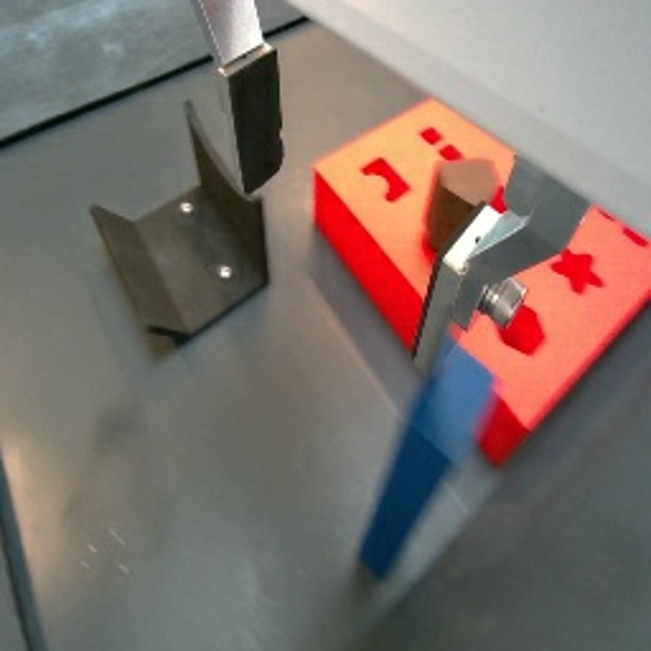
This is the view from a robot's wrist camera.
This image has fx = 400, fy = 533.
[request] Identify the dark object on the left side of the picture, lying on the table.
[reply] A dark angled bracket with two screws.
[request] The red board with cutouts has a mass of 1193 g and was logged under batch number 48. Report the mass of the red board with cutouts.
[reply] The red board with cutouts has a mass of 1193 g.
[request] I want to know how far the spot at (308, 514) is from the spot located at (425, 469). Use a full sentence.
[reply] The spot at (308, 514) and the spot located at (425, 469) sit about 6 in from each other.
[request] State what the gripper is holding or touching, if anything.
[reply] Possibly the blue block by its right finger; contact isn't clear.
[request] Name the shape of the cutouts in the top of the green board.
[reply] The board is red-orange, with assorted cutouts including a star.
